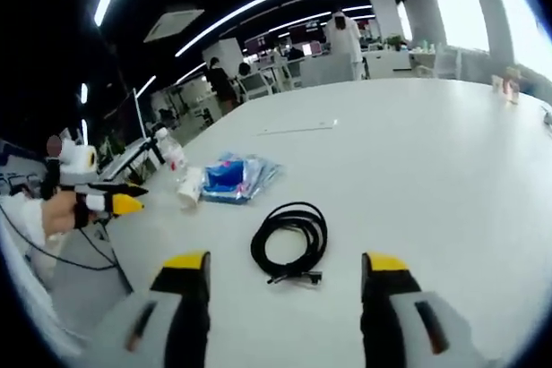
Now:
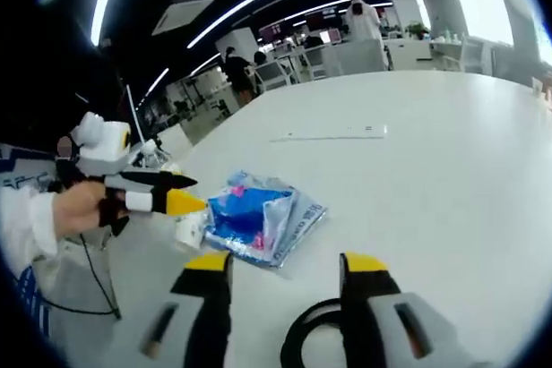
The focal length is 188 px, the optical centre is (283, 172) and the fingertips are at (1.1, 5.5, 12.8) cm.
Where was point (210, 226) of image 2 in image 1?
[206, 186]
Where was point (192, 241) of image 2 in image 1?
[193, 194]
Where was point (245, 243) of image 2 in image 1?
[230, 191]
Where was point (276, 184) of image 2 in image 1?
[253, 158]
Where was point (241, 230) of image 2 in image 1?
[228, 185]
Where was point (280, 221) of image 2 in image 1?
[254, 174]
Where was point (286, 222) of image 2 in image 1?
[258, 175]
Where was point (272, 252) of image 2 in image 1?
[248, 191]
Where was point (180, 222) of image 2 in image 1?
[185, 182]
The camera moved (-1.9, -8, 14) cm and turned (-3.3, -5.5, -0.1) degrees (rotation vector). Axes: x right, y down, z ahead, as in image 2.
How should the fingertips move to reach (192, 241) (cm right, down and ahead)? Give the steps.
Same point in image 1: (193, 194)
Lens distortion: too large to triangulate
Estimated depth: about 25.0 cm
Right of the camera: about -14.0 cm
Down from the camera: about 10.6 cm
From the fingertips = (right, down, depth) - fingertips = (-14.0, 10.6, 25.0) - (1.1, 5.5, 12.8) = (-15.1, 5.1, 12.2) cm
Between the fingers? no
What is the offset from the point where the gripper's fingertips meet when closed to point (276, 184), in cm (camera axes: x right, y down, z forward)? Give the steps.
Same point in image 1: (253, 158)
Lens distortion: small
Without the rotation = (253, 158) rotated by (3.3, 5.5, 0.1) degrees = (271, 147)
Parallax in y = 147 - 184 = -37 px
Pixels from centre = 147 - 172 = -25 px
Depth = (focal length * move down - pixels from centre * move ahead) / parallax = (188 * (-8) - (-25) * 14) / (-37) = (-1504 - (-350)) / (-37) = -1154 / (-37) = 31.2 cm
Right of the camera = (x - centre x) * depth / focal length = (276 - 283) * 31.2 / 188 = -1.2 cm
Down from the camera = (y - centre y) * depth / focal length = (184 - 172) * 31.2 / 188 = 2.0 cm
From the fingertips = (right, down, depth) - fingertips = (-1.2, 2.0, 31.2) - (1.1, 5.5, 12.8) = (-2.3, -3.5, 18.4) cm
Between the fingers? no
